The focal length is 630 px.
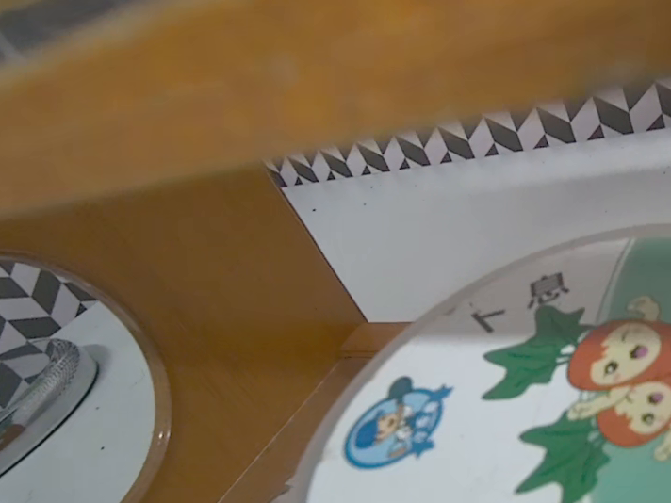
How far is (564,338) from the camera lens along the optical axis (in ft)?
0.309

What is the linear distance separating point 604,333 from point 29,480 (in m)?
0.384

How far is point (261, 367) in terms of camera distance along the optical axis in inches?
11.44

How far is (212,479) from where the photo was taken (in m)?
0.276

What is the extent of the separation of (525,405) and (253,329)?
0.689 feet

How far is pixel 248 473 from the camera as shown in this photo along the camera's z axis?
0.927 feet

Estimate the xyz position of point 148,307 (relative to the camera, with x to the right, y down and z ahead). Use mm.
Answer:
(-60, 21, 265)

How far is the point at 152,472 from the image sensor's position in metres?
0.266

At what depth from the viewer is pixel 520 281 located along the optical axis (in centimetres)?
11.3

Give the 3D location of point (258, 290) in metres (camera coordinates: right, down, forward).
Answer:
(-0.028, 0.017, 0.292)

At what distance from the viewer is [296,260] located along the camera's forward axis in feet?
1.002

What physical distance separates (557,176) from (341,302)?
162mm

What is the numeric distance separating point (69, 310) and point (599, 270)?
2.079ft

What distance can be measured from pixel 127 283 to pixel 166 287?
1.2cm

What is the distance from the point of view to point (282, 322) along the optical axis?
0.298 metres

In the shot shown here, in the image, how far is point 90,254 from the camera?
255mm

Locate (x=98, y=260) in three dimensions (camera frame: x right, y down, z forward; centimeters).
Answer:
(-7.1, 0.5, 25.6)
